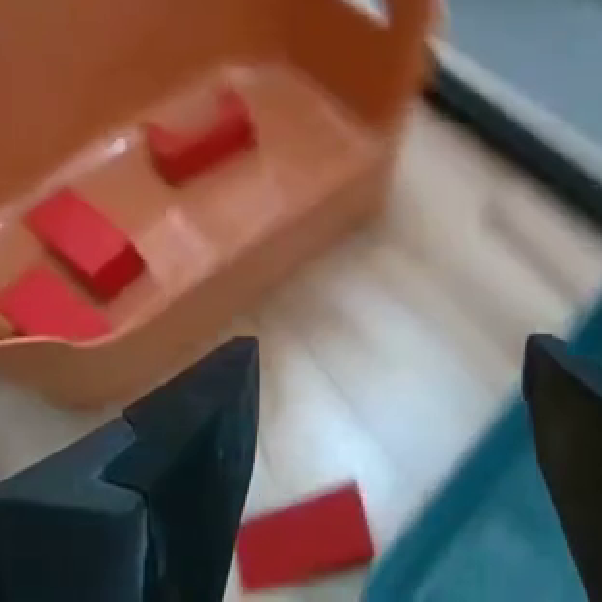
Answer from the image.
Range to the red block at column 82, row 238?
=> 0.330 metres.
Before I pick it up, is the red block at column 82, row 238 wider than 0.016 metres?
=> Yes.
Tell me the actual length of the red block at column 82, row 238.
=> 0.067 metres.
